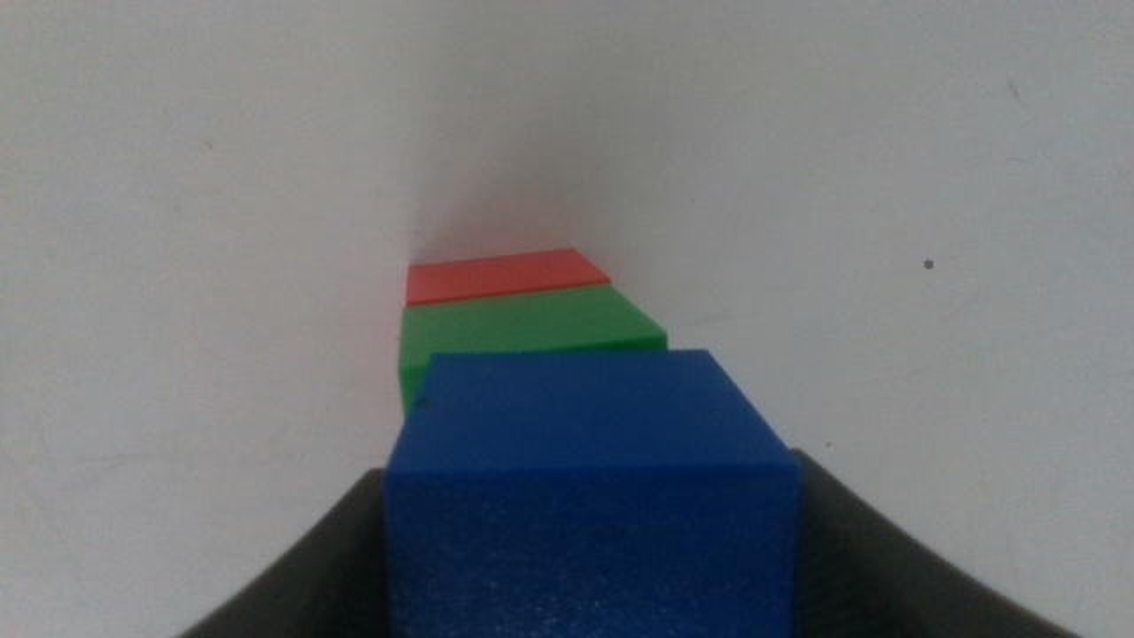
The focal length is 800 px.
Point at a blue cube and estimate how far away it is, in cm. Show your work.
Location: (592, 472)
Edges: (385, 494), (798, 494)
Size in the image = 798 − 385 = 413 px
Real size ≈ 5.2 cm
Depth = focal length × real size / size in the image = 800 × 5.2 / 413 = 10.1 cm
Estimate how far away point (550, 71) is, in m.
0.232
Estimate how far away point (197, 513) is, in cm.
24.1
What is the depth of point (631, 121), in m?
0.239
